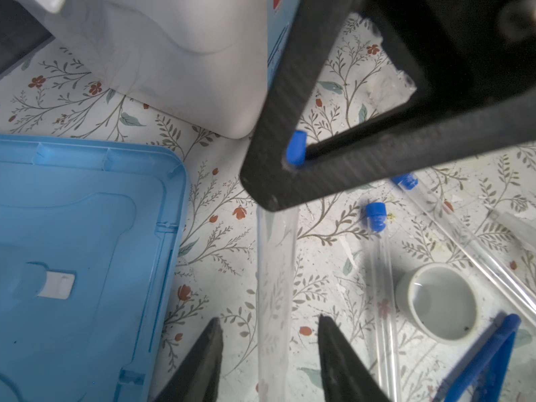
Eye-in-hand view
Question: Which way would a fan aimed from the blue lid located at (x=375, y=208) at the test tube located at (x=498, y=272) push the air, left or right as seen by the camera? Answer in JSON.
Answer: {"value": "right"}

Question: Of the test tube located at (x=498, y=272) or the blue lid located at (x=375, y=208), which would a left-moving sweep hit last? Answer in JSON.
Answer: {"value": "the blue lid"}

